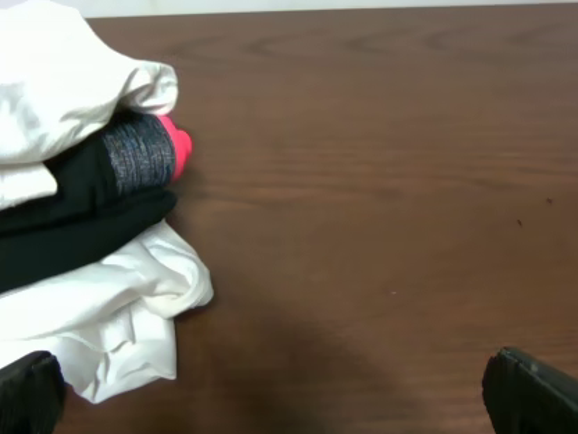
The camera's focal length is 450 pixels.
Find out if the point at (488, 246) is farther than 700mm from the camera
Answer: no
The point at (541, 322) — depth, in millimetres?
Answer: roughly 267mm
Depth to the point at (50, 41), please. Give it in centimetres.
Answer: roughly 24.4cm
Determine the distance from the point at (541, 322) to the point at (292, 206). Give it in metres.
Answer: roughly 0.171m
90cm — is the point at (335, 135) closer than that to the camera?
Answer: yes
